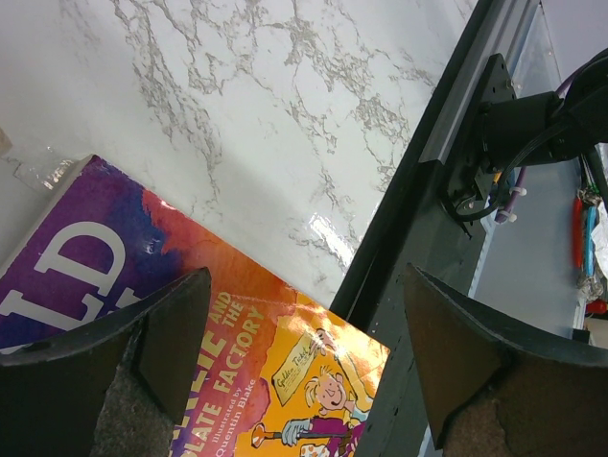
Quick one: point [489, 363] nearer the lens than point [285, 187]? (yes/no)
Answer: Yes
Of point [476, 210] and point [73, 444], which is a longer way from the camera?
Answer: Point [476, 210]
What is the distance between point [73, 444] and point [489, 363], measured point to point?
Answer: 8.1 cm
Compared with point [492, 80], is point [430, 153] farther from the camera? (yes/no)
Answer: No
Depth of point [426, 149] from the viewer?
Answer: 32.3 cm
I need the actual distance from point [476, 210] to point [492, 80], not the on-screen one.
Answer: 13.7 cm
